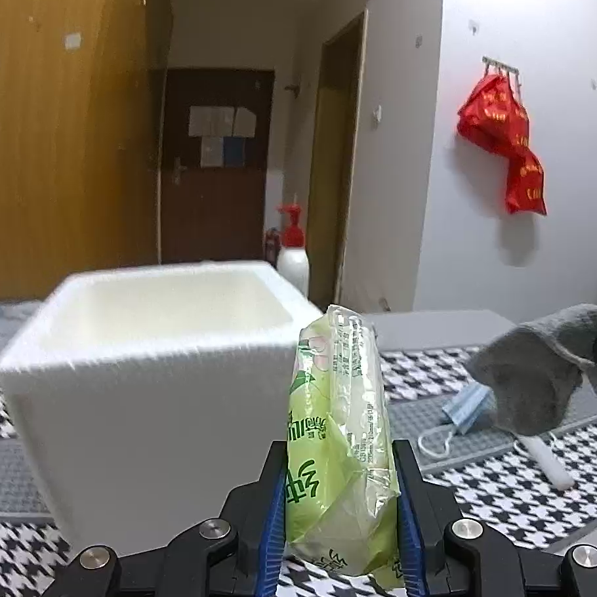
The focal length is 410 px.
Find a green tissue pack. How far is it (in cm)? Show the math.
Location: (343, 443)
Edge pixels: (287, 448), (390, 445)
Span in the image = √((390 - 287)² + (448 - 445)²) = 103 px
Actual span ≈ 2.8 cm
Depth = focal length · actual span / span in the image = 410 · 2.8 / 103 = 11.1 cm
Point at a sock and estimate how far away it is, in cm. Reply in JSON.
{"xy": [533, 377], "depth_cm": 19.2}
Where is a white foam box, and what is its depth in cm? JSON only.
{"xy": [153, 390], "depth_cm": 16.9}
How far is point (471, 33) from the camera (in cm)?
122.1
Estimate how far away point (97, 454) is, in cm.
16.9
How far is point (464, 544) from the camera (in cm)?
7.5
